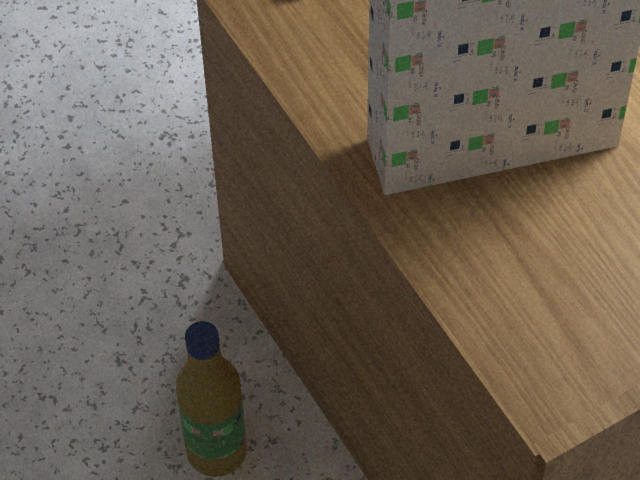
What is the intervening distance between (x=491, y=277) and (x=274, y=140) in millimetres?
252

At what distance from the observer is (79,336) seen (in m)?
1.99

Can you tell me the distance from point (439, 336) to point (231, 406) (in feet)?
1.20

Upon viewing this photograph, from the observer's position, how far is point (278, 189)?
66.95 inches

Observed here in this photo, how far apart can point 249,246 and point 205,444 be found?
0.20 m

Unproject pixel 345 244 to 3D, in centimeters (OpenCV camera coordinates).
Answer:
(2.1, 0.4, 159.5)

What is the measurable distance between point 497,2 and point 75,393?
773mm

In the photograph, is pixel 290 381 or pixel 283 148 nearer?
pixel 283 148

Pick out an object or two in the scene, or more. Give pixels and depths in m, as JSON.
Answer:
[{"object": "bottle", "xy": [210, 405], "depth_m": 1.781}]

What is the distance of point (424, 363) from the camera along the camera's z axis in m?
1.55

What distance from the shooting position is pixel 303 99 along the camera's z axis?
5.181 ft

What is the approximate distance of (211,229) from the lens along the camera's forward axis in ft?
6.74

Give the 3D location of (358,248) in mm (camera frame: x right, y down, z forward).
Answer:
(31, 7, 1567)

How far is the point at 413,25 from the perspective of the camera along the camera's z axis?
1.35m

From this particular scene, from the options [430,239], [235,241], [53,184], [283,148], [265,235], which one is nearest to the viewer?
[430,239]

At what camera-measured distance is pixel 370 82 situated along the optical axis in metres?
1.48

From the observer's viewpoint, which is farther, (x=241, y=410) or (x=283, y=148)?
(x=241, y=410)

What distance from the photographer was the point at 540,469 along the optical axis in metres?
1.43
